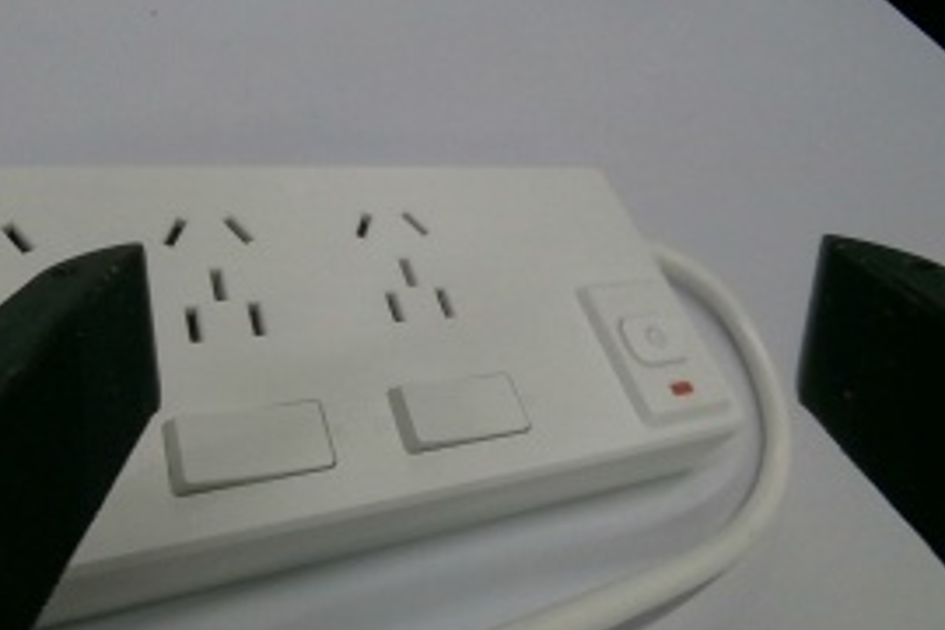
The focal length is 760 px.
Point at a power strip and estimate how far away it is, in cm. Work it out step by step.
Position in the image: (432, 358)
Edge pixels: (199, 169), (199, 589)
Size in the image = 589 − 169 = 420 px
Physical size ≈ 8.8 cm
Depth = focal length × physical size / size in the image = 760 × 8.8 / 420 = 15.9 cm
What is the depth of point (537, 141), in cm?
26.9
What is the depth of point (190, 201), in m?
0.169
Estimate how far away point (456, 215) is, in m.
0.194
